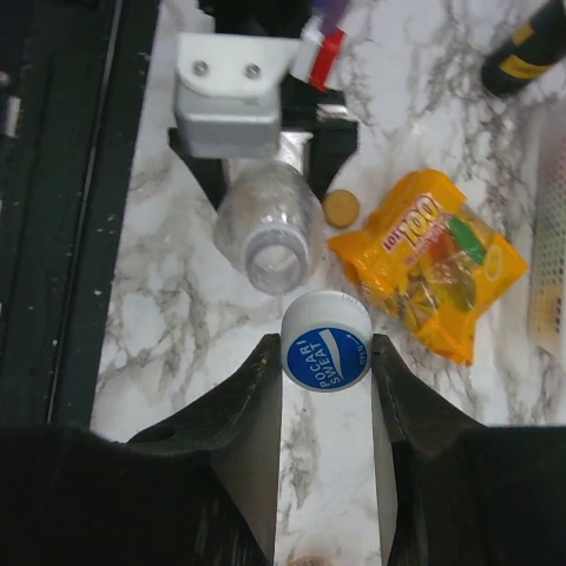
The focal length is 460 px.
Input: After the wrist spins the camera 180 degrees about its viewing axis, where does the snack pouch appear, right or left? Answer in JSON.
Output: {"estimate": "left"}
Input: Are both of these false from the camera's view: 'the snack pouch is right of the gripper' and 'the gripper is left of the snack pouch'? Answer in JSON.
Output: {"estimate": "no"}
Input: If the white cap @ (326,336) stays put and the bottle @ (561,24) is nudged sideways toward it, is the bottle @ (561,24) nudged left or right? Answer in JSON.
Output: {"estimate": "left"}
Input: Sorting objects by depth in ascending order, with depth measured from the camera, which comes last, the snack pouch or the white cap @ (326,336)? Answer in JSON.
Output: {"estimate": "the snack pouch"}
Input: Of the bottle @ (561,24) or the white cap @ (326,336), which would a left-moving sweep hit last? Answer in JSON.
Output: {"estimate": "the white cap"}
